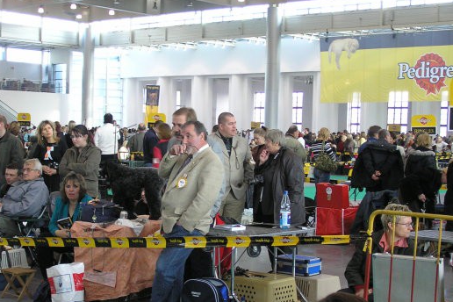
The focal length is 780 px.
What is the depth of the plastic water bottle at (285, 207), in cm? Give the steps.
Edge pixels: (285, 190), (284, 227)
Physical span ≈ 32.5 cm
Span in pixels = √((285 − 284)² + (227 − 190)²) = 37 px
Distance = focal length × physical span / span in pixels = 780 × 32.5 / 37 = 685.1 cm
